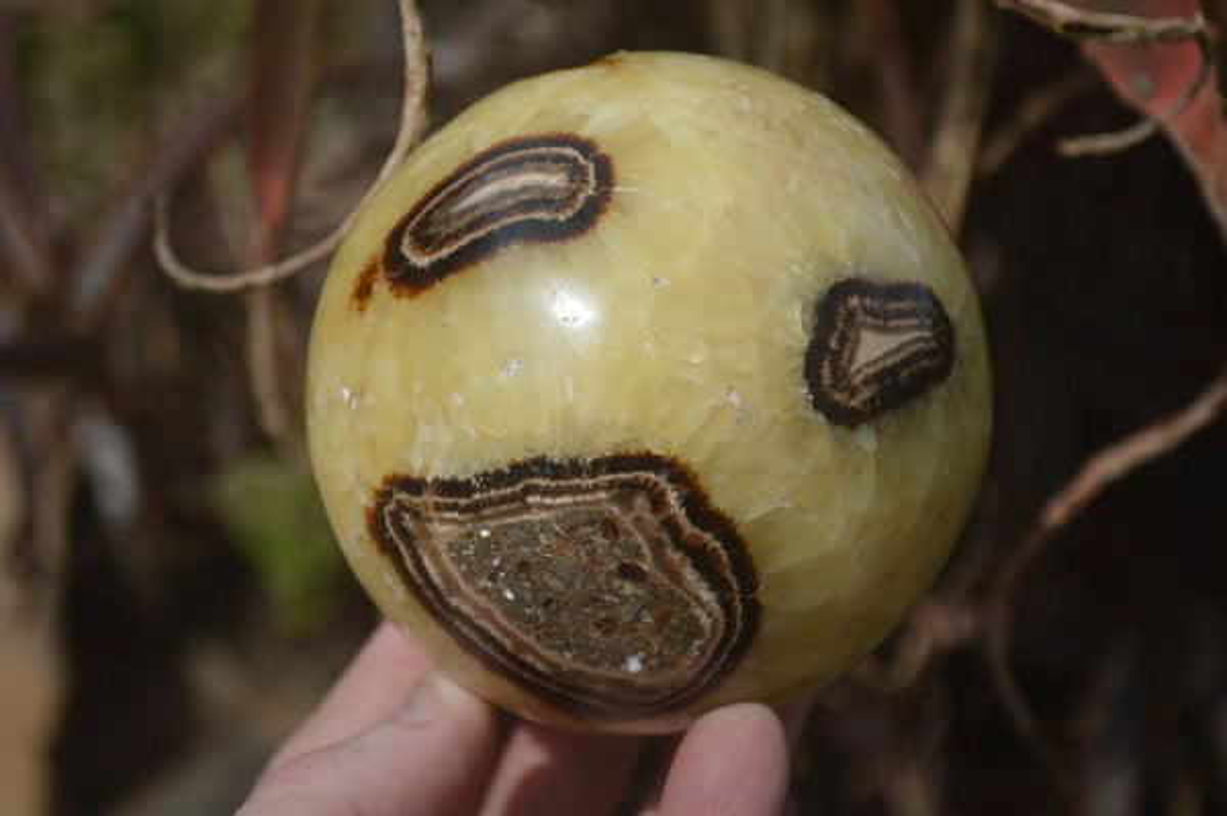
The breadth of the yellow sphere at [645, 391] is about 9.4 cm.
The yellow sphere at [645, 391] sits 23.9 cm from the camera.
